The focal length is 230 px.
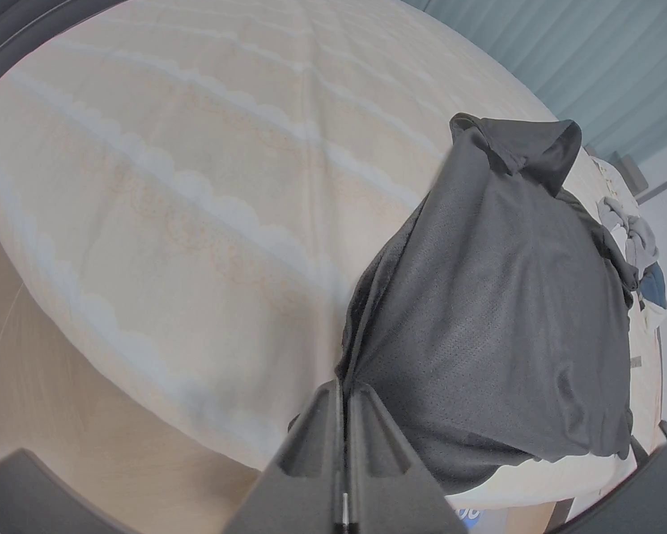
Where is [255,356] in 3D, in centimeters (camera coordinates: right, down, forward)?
(-3.2, 3.7, 8.9)

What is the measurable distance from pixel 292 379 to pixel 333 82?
22.1cm

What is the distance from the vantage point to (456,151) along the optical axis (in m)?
0.17

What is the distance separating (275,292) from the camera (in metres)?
0.10

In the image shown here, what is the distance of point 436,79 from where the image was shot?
9.64 inches

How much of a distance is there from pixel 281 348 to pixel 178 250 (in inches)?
2.46

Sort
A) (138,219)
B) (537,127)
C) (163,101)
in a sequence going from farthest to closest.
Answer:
(537,127)
(163,101)
(138,219)

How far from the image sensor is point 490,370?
0.11 metres

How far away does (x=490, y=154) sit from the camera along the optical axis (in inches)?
7.46

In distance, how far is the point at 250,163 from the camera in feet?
0.39

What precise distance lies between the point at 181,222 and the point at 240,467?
0.369 feet

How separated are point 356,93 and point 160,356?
227 millimetres

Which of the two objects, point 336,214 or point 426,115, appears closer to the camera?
point 336,214

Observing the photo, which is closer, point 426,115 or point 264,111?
point 264,111

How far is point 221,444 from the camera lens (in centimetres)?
7.7

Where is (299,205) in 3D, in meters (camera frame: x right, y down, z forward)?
(-0.018, -0.032, 0.118)

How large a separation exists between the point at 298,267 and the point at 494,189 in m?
0.19

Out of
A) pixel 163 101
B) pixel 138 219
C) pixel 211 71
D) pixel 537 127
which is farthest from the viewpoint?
pixel 537 127

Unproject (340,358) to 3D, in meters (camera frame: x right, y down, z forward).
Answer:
(0.003, 0.040, 0.099)

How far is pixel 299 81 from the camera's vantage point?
157 millimetres

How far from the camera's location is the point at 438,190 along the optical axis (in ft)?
0.48

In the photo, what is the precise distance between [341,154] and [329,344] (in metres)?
0.11

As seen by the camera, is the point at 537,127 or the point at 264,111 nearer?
the point at 264,111
